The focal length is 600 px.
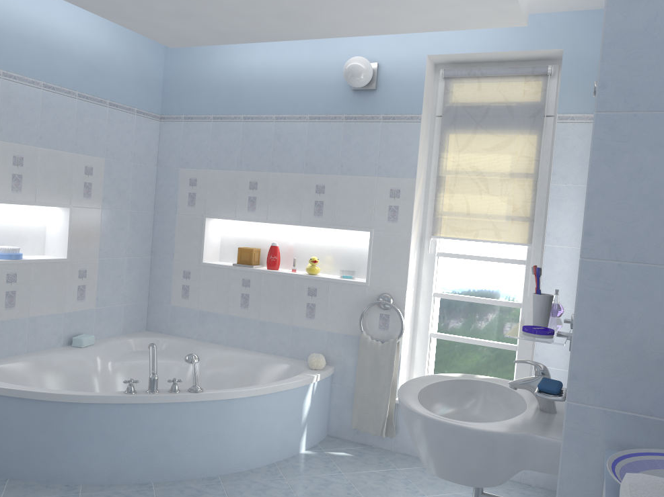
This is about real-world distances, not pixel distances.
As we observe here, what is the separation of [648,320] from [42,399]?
2.65m

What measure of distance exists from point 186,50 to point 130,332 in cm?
207

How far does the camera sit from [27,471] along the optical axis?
2884mm

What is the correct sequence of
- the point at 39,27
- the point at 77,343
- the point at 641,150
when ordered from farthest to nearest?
the point at 77,343 → the point at 39,27 → the point at 641,150

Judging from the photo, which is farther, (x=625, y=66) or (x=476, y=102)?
(x=476, y=102)

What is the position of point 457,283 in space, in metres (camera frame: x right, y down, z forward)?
(0.77, 0.21, 3.68)

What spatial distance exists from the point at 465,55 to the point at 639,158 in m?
2.36

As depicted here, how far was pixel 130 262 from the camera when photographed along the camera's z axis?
4.24 metres

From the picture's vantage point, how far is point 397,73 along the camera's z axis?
3.61 meters

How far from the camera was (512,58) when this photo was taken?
347 centimetres

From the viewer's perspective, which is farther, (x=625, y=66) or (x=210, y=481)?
(x=210, y=481)

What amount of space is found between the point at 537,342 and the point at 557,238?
23.0 inches

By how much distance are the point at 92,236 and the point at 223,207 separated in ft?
2.86

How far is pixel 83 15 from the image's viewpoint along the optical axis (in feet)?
12.1

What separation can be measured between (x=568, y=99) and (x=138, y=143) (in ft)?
9.23

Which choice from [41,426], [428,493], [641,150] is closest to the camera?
[641,150]

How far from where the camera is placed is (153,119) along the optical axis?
4.31 m

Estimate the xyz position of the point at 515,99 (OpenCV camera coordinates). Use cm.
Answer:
(107, -88, 349)

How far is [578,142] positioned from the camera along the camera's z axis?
126 inches

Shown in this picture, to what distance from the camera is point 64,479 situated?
9.46 ft

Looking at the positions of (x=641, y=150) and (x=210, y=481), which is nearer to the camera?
(x=641, y=150)

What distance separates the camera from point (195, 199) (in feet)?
13.9

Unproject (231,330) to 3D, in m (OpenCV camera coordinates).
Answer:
(-0.70, 0.57, 4.13)
